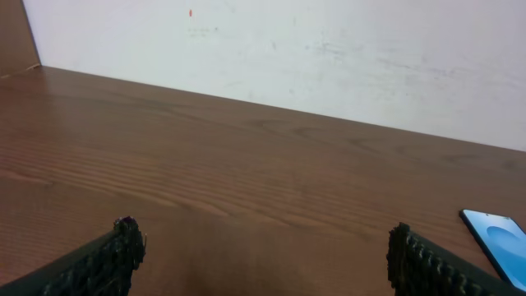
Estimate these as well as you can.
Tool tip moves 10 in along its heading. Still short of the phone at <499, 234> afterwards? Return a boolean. false
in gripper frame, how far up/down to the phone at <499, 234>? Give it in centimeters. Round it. down 19 cm
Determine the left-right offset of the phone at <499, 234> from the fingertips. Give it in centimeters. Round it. right 32 cm
